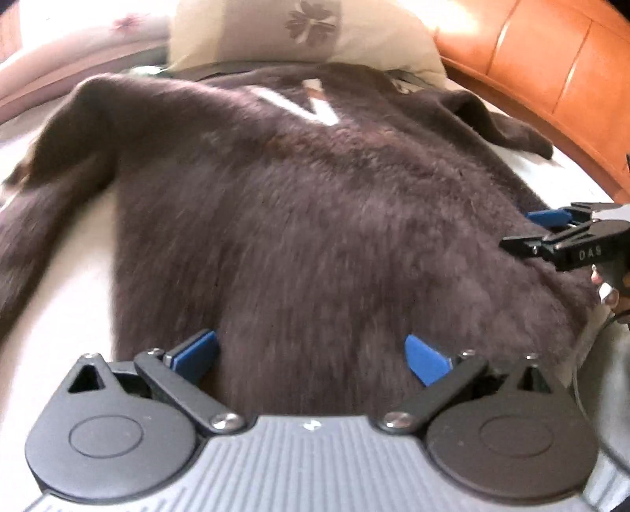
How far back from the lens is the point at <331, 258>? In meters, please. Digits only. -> 0.174
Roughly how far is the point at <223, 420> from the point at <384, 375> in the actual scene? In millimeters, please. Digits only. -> 91
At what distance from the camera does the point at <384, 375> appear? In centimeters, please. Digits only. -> 13.2
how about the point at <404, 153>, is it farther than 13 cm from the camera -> yes
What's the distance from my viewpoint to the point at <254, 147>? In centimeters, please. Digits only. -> 22.9
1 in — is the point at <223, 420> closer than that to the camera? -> no
